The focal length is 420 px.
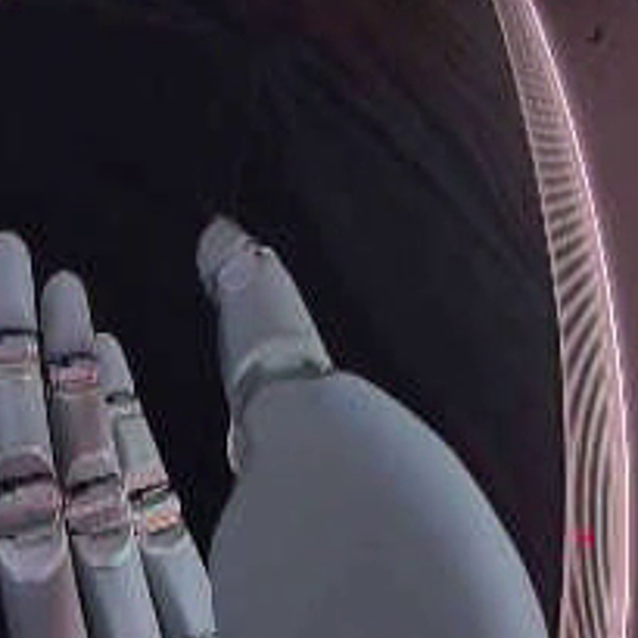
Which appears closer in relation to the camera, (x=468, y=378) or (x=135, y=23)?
(x=135, y=23)

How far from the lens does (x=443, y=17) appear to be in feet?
5.152

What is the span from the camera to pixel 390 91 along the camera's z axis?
110.7cm

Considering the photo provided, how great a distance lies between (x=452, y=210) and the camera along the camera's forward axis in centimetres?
112.6

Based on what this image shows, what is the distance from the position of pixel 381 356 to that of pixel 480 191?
0.705 meters

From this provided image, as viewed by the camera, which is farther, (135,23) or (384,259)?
(384,259)

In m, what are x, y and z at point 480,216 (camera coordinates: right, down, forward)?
(0.486, -0.254, 1.223)

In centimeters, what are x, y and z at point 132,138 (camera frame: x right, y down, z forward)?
(-27.9, -23.6, 59.3)

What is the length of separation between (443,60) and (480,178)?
40.0 centimetres

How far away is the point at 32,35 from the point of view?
511mm

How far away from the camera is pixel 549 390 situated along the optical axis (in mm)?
1244

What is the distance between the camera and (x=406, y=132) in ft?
3.579

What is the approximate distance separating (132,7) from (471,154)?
104.0cm

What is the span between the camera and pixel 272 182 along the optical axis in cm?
76.0

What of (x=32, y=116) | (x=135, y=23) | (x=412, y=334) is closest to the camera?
(x=32, y=116)

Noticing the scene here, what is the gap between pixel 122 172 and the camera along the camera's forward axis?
0.568 metres

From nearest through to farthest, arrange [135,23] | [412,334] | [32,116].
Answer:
1. [32,116]
2. [135,23]
3. [412,334]

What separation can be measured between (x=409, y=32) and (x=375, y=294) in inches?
34.90

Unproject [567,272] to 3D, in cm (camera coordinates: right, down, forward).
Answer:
(92.7, -16.6, 144.1)

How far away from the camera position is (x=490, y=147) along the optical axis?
4.667ft

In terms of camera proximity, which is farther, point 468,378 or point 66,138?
point 468,378

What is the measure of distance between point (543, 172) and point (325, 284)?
127.7 centimetres

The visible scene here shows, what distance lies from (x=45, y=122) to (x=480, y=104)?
146.4 cm
